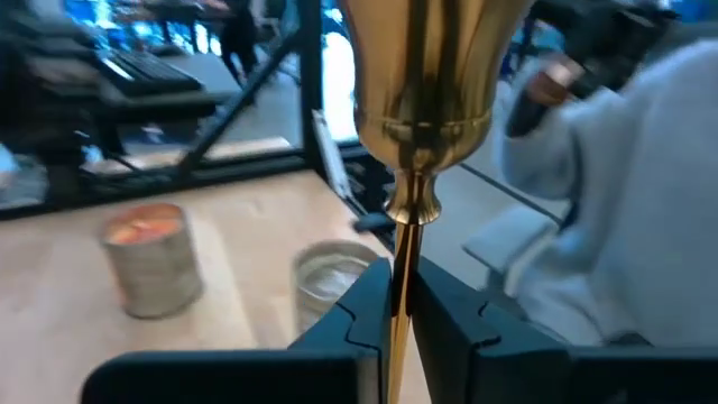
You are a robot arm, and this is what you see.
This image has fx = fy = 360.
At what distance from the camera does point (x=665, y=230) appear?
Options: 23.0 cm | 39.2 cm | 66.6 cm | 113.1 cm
39.2 cm
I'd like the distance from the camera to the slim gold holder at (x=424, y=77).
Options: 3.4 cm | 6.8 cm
6.8 cm
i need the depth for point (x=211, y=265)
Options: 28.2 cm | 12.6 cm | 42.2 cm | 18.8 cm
42.2 cm
